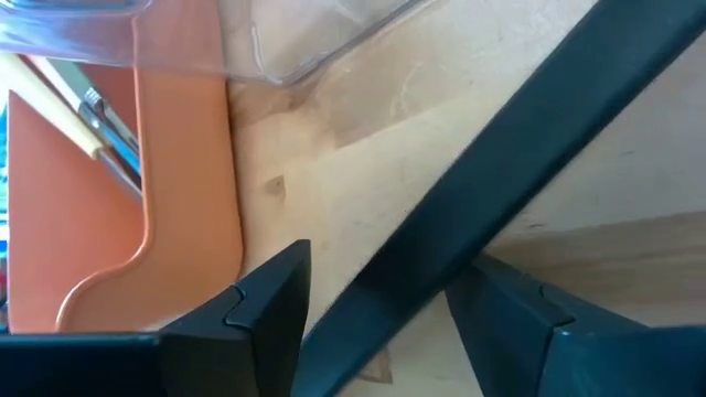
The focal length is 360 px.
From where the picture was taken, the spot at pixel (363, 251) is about 0.115 m away.
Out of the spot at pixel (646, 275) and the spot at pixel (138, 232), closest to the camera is the spot at pixel (646, 275).
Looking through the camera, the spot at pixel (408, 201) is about 0.104 m away.
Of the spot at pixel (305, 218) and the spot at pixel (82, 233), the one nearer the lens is the spot at pixel (305, 218).
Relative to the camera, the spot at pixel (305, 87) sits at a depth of 0.133 m.
